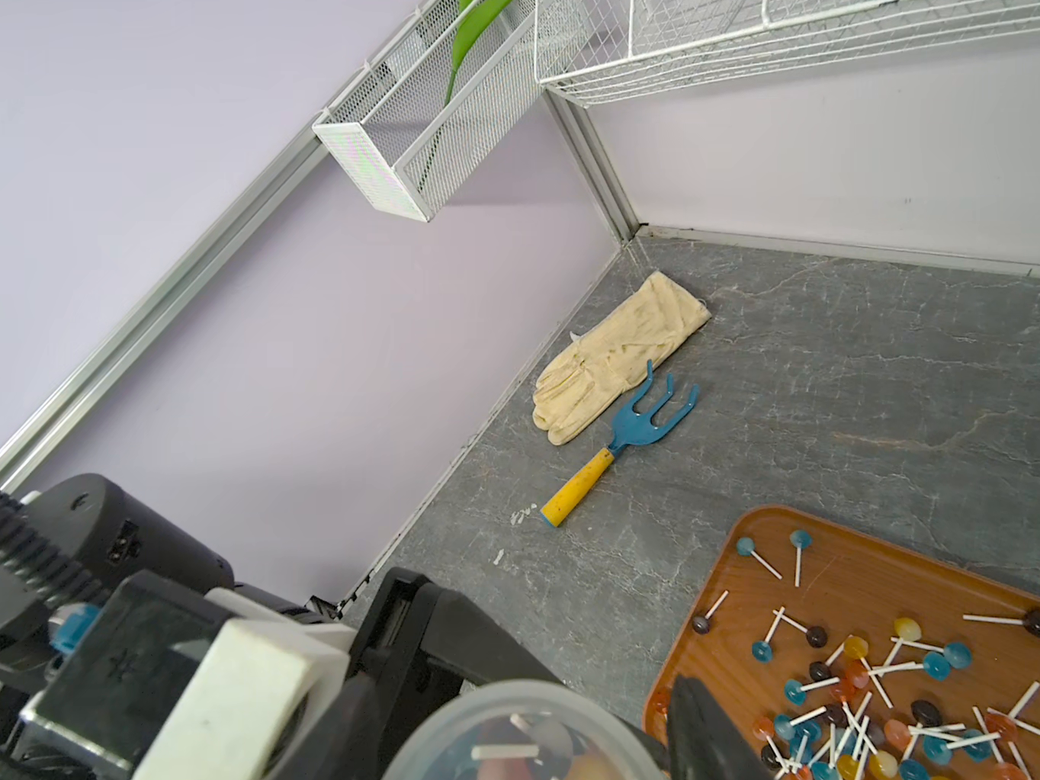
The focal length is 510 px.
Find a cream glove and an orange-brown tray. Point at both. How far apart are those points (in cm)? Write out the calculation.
Cream glove: at (620, 349), depth ≈ 65.8 cm
Orange-brown tray: at (906, 590), depth ≈ 37.0 cm
Offset across the image ≈ 24.9 cm
Depth offset = 65.8 − 37.0 = 28.8 cm
Total distance = √(offset across the image² + depth offset²) = √(24.9² + 28.8²) = 38.1 cm
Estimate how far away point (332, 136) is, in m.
0.519
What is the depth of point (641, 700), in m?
0.432
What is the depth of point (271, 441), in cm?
63.1
